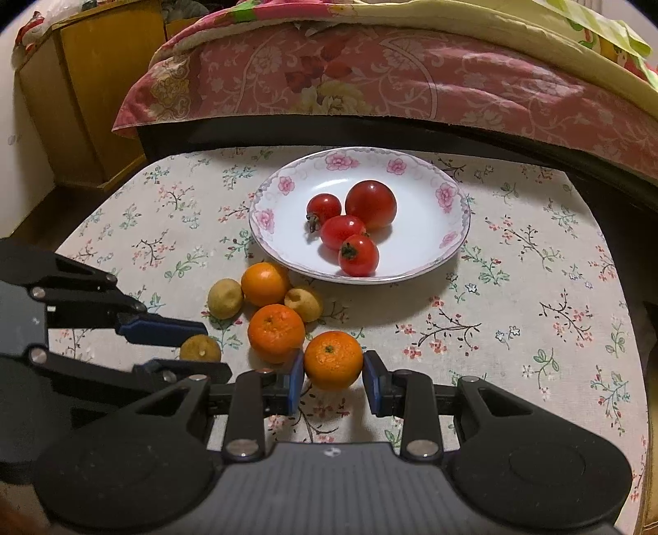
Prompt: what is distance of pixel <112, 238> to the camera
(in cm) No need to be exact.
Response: around 29 cm

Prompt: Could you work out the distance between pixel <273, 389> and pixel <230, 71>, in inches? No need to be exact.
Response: around 16 in

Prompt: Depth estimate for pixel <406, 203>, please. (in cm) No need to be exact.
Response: around 28 cm

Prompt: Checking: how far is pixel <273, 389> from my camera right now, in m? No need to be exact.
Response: around 0.10 m

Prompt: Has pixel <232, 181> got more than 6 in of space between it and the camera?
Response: yes

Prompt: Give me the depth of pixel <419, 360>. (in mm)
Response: around 189 mm

